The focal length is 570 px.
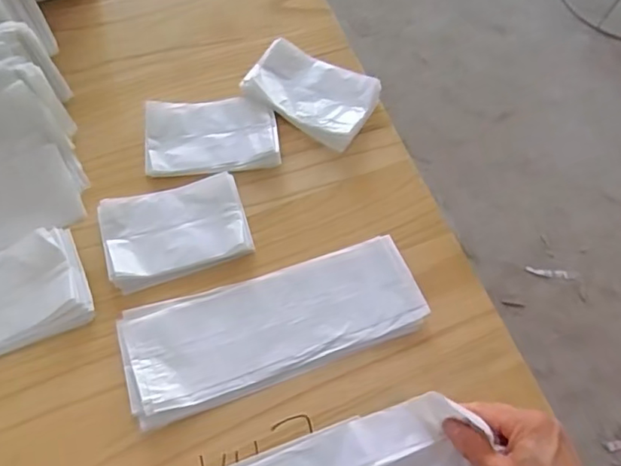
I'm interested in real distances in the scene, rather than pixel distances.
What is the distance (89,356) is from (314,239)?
22.1 cm

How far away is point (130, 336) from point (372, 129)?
31.2cm

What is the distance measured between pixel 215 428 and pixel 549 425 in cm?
24.7

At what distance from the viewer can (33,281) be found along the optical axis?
1.581ft

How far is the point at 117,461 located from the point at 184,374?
3.19 inches

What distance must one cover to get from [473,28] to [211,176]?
41.34 inches

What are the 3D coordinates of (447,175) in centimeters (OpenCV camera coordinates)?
(26.3, -11.3, 111.3)

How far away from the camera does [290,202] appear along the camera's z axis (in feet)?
1.805

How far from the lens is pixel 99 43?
1.942 ft

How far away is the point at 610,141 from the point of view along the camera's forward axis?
1.147 m

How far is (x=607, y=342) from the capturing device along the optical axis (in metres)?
1.010

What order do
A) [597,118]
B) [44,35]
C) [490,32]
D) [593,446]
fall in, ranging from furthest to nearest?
[490,32]
[597,118]
[593,446]
[44,35]

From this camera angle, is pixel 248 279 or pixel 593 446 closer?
pixel 248 279

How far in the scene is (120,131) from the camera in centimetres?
56.2

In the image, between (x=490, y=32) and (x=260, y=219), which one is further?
(x=490, y=32)

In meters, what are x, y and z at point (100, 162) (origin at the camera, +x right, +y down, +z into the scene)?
(-0.206, -0.069, 0.544)

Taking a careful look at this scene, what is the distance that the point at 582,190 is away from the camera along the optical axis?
3.700ft

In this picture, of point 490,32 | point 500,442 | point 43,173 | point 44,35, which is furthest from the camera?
point 490,32

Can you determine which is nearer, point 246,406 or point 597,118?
point 246,406

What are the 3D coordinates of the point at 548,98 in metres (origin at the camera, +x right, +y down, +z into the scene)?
(0.483, -0.276, 1.176)

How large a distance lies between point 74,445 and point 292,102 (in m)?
0.369

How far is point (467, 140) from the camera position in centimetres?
111.4

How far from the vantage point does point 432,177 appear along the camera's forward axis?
1121 mm
